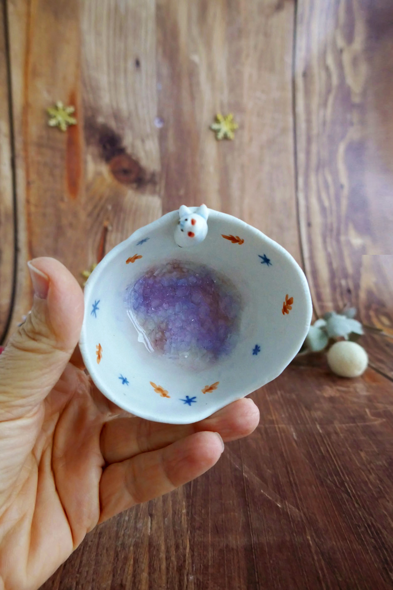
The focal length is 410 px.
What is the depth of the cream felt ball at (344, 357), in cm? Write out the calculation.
Edge pixels: (326, 359), (368, 359)
Real size ≈ 3.8 cm
Size in pixels = 368 - 326 = 42 px
Depth = focal length × real size / size in pixels = 410 × 3.8 / 42 = 37.1 cm
